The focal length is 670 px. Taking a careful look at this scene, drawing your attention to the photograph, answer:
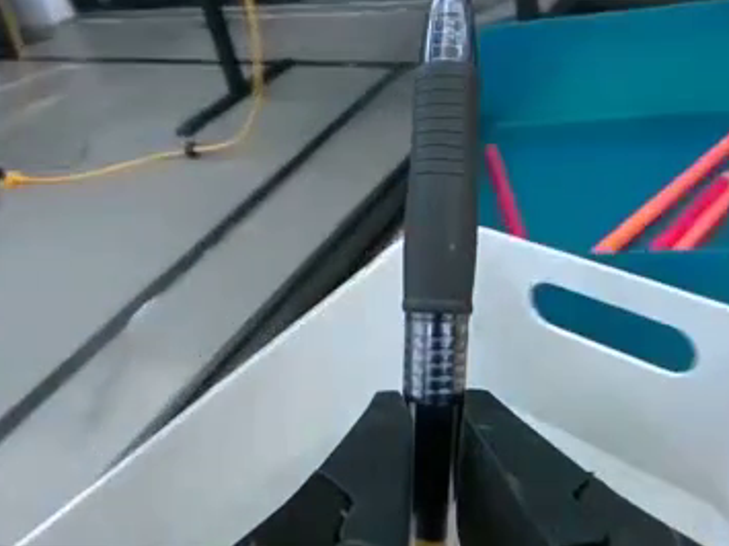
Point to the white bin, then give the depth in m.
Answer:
(672,425), 0.212 m

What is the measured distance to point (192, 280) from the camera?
1886 millimetres

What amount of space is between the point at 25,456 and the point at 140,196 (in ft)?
3.712

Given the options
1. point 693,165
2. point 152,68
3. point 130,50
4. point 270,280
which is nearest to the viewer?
point 693,165

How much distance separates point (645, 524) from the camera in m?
0.062

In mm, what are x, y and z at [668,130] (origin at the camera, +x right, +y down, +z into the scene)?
(191, -89, 419)

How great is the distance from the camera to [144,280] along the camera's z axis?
6.331ft

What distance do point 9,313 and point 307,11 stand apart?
8.195 ft

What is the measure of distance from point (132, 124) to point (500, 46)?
276.0 cm

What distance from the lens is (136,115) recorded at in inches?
118.15

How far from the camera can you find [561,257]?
21.5 centimetres

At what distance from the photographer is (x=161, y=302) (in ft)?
6.001

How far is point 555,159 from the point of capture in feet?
1.367

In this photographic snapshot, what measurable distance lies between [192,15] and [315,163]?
2235 millimetres

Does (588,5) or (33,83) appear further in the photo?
(33,83)

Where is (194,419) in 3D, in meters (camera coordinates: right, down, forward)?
(-0.048, 0.042, 0.187)

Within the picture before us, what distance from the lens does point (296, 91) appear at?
287.2cm

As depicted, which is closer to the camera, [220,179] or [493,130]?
[493,130]

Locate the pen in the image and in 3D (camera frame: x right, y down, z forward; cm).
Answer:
[436, 239], at (1.0, -0.5, 9.3)
